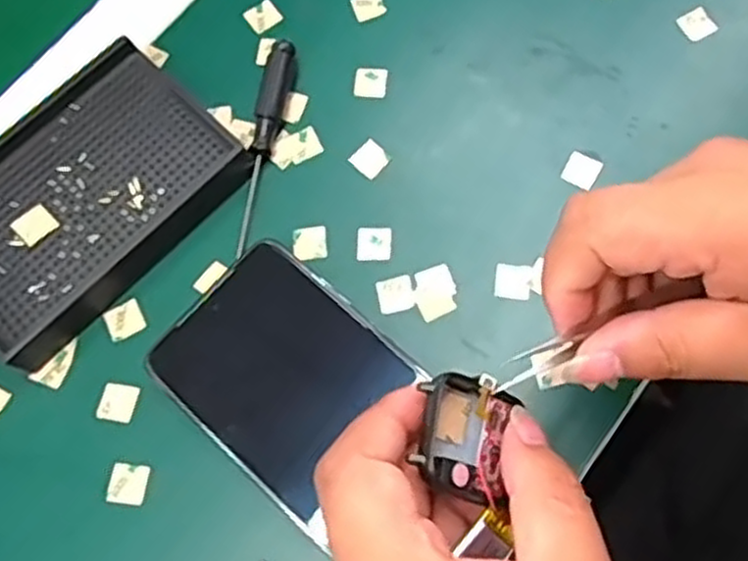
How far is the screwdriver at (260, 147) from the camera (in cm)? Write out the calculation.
Opposite edges: (288, 41), (234, 258)
Physical span across the view ≈ 10.7 cm
Apparent span = sqrt((288 - 234)^2 + (258 - 41)^2) = 224 px
Focal length ≈ 770 px
Distance from the camera = focal length * physical span / apparent span = 770 * 10.7 / 224 = 36.8 cm
